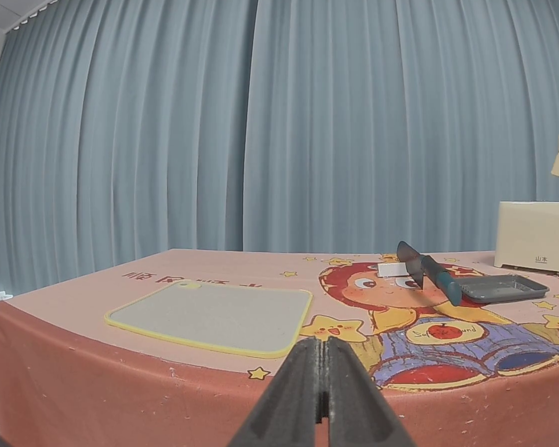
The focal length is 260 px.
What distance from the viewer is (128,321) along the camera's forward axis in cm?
31.1

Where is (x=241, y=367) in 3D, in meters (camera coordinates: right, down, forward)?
(-0.038, 0.135, 0.231)

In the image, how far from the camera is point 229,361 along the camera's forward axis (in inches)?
9.48

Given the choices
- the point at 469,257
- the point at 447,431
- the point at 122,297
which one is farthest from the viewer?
the point at 469,257

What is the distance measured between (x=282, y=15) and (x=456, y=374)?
165.3 centimetres

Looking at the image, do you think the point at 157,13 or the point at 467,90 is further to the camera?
the point at 157,13

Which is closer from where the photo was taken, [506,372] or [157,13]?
[506,372]

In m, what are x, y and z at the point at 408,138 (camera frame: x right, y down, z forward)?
(0.615, -0.410, 1.131)

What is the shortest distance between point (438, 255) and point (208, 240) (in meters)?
1.062

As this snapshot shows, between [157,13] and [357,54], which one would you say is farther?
[157,13]

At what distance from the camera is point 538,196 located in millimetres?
1032

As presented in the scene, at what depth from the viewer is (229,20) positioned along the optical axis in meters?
1.248

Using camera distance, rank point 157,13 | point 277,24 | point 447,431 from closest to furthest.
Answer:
1. point 447,431
2. point 277,24
3. point 157,13

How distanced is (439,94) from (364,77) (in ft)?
1.329

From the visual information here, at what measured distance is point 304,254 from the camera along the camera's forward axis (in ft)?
2.407

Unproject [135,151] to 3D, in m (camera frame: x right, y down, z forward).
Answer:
(-0.840, -0.403, 1.408)

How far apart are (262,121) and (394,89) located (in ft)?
2.251

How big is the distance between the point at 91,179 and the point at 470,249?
224.6 cm

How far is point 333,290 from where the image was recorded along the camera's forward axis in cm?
44.0

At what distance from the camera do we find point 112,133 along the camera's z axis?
1439 millimetres

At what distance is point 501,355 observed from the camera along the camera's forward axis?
18.9cm

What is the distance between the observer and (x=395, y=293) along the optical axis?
1.318ft

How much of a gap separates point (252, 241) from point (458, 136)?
117.9 centimetres
